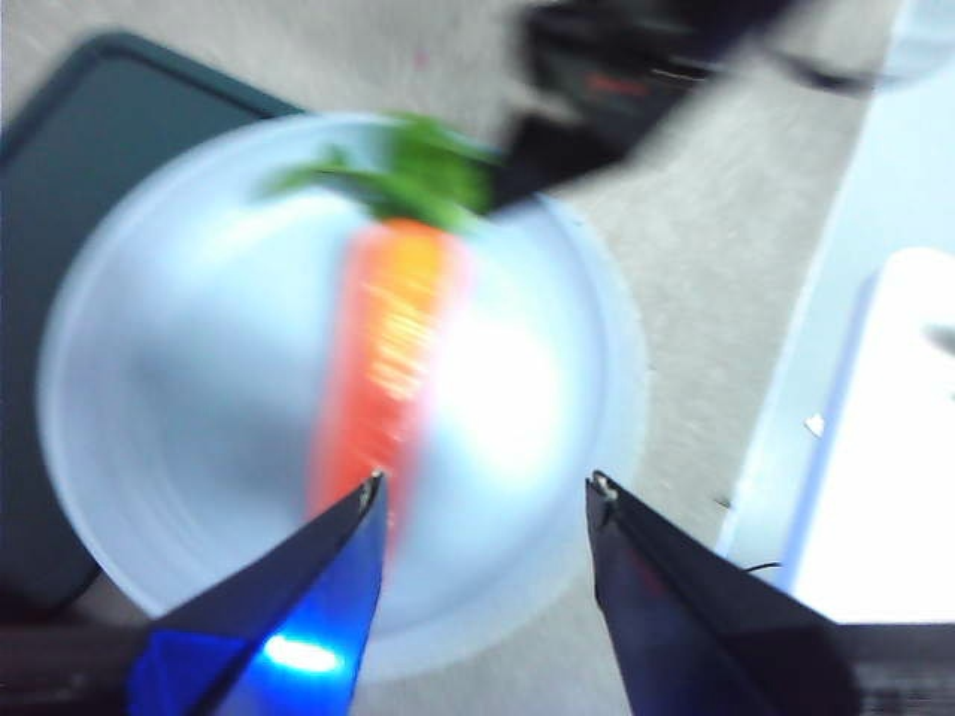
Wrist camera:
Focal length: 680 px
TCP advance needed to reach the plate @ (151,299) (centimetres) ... 16.2
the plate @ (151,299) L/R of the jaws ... left
